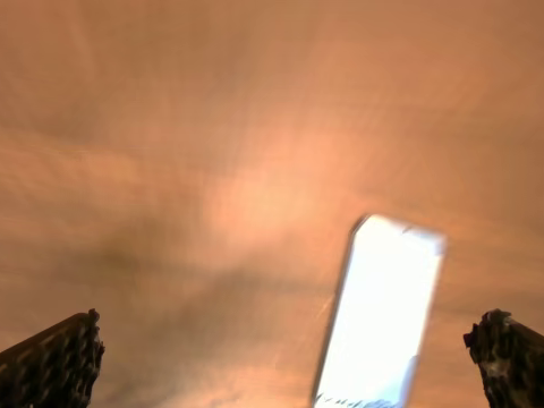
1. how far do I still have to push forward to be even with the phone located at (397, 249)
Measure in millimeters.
199
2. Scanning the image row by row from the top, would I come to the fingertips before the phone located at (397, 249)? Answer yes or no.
No
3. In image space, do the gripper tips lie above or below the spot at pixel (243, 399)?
Above
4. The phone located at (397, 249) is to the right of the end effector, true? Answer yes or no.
Yes
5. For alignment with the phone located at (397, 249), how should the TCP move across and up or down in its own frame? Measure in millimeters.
right 105, down 103
